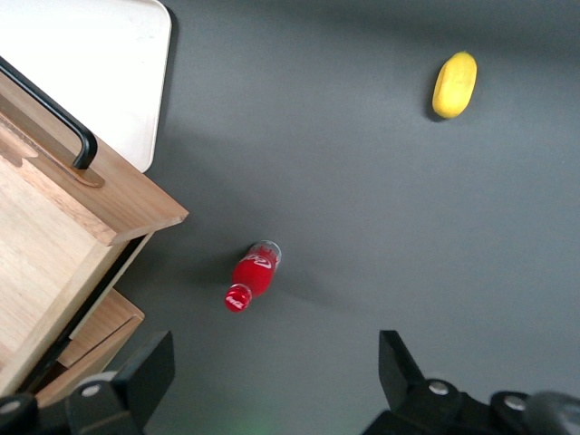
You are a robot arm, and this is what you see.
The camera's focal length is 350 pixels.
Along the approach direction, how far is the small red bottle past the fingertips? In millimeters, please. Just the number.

288

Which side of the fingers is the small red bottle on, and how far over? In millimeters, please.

left 46

